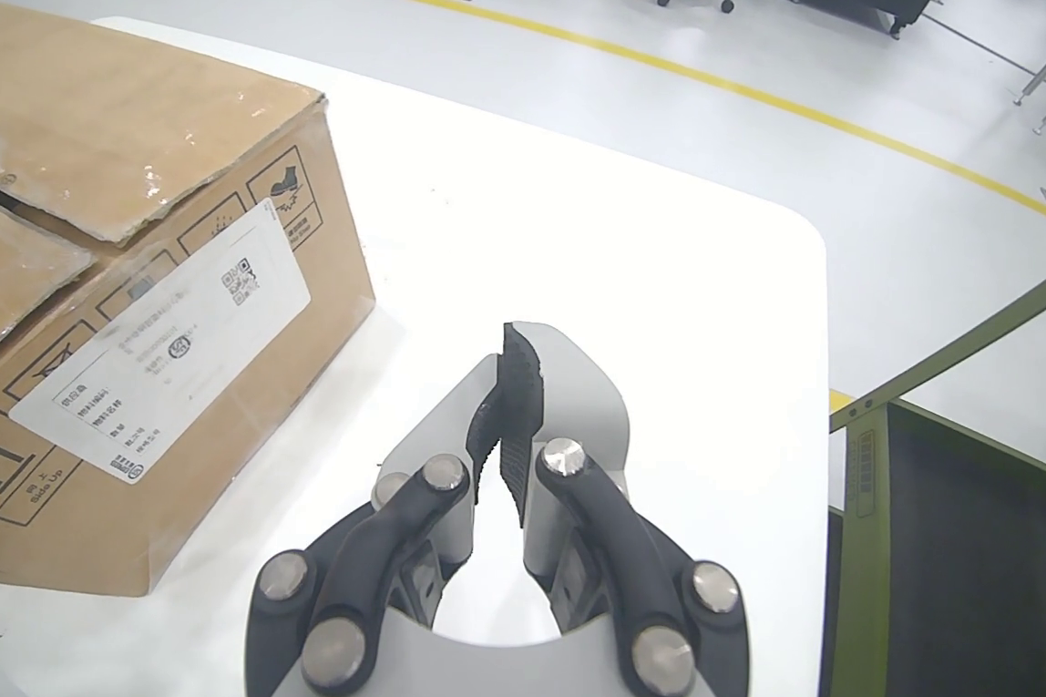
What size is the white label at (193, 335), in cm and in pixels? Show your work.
Actual size ≈ 12.7 cm
Edge pixels: (68, 450), (289, 247)
Size in pixels = sqrt((289 - 68)^2 + (450 - 247)^2) = 300 px
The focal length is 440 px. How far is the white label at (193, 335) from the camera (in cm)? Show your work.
Distance = focal length * actual size / size in pixels = 440 * 12.7 / 300 = 18.6 cm
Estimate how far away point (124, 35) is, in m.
0.225
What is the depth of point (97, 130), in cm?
18.2
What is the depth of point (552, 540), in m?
0.087
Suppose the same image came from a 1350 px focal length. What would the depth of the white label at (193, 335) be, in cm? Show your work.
Distance = focal length * actual size / size in pixels = 1350 * 12.7 / 300 = 57.1 cm
